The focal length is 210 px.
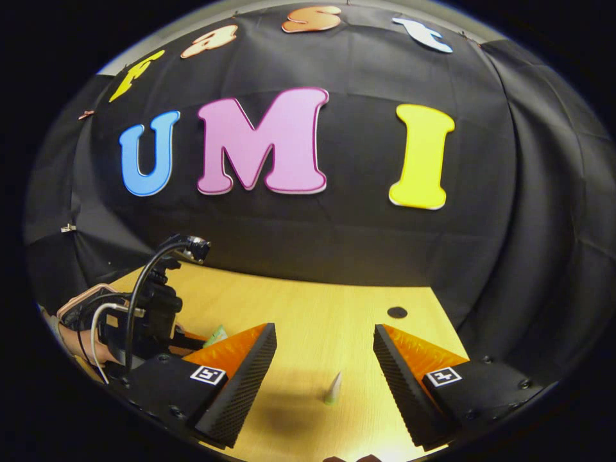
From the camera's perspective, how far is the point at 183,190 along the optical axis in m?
0.534

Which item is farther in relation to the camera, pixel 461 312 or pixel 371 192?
pixel 461 312

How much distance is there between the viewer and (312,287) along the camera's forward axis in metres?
0.598

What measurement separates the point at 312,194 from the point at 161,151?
1.687ft

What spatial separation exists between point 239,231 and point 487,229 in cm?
75.6

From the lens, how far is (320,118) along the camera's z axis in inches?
16.52

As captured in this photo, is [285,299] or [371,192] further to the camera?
[285,299]

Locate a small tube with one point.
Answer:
(333, 389)

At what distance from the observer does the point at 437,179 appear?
1.420ft

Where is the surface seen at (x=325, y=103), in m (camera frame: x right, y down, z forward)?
(0.035, -0.348, 0.403)

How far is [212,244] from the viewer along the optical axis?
611 millimetres

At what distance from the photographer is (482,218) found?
0.444 metres

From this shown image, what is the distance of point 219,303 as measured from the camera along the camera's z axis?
19.74 inches

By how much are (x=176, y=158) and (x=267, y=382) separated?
0.679 metres

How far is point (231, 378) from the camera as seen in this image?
0.219 feet

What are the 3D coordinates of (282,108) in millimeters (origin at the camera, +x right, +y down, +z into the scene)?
(-70, -338, 416)

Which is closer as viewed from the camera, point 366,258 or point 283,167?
point 283,167

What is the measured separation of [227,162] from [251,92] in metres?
0.226
